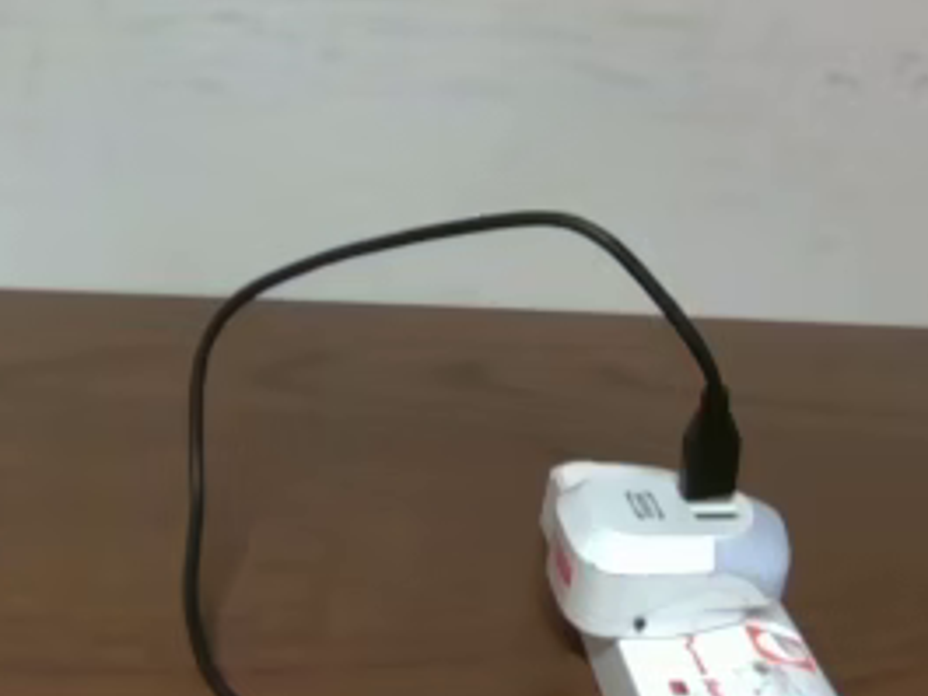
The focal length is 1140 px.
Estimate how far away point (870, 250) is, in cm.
60.7
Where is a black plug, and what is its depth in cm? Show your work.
Location: (712, 438)
Edges: (706, 496), (719, 385)
Span in the image = sqrt((719 - 706)**2 + (496 - 385)**2) = 112 px
Physical span ~ 3.5 cm
Distance = focal length * physical span / span in the image = 1140 * 3.5 / 112 = 35.6 cm
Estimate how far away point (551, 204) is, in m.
0.586
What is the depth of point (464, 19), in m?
0.537
